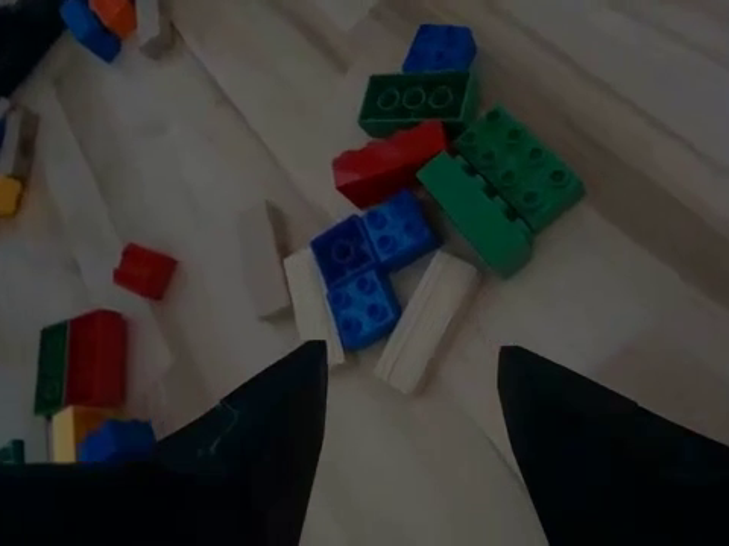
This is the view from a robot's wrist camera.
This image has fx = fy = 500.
Q: The green studded brick near x=486, y=220 is not as close as the small blue brick near x=365, y=310 to which side edge of the photo, left or right?
A. right
B. left
A: B
Q: If the small blue brick near x=365, y=310 were shoved sideways into the green studded brick near x=486, y=220, which side of the small blue brick near x=365, y=310 would take the hit, left or right, as the camera sees it?
A. right
B. left
A: A
